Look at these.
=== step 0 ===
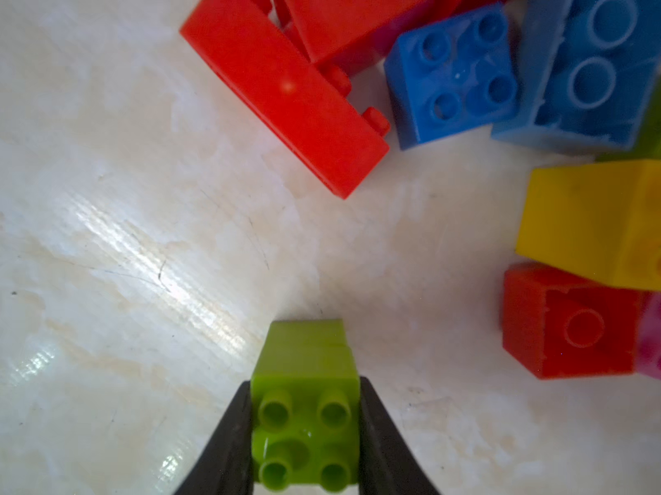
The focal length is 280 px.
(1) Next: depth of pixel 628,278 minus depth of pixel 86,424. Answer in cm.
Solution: about -4.1 cm
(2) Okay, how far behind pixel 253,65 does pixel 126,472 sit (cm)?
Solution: about 5.7 cm
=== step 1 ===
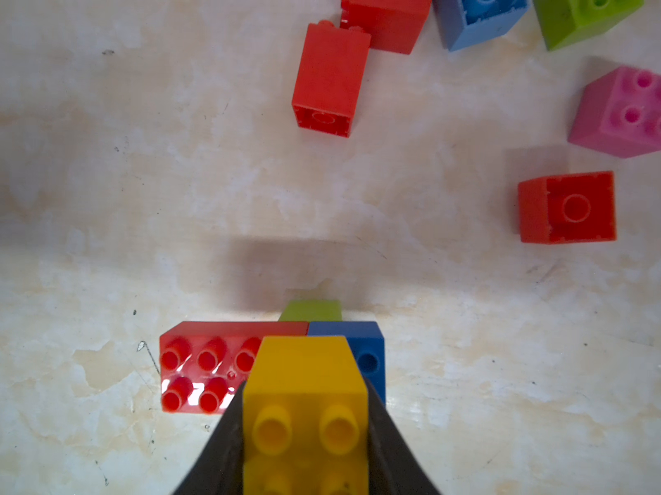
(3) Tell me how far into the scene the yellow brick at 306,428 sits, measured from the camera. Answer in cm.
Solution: about 7.1 cm
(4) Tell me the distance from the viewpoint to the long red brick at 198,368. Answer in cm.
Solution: about 11.4 cm
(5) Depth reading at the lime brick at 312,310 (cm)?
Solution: about 15.9 cm
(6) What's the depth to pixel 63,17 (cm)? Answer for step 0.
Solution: about 9.5 cm
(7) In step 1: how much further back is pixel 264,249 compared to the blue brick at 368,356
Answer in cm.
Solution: about 5.5 cm
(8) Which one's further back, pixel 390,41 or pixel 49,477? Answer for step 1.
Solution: pixel 49,477
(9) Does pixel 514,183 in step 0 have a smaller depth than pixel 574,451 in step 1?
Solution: yes
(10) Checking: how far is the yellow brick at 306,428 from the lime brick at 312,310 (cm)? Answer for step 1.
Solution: about 8.8 cm
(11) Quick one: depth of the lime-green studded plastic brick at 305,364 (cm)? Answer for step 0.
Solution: about 8.8 cm
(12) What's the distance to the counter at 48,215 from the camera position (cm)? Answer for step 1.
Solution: about 16.9 cm
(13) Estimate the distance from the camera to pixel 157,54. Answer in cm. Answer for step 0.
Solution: about 9.9 cm
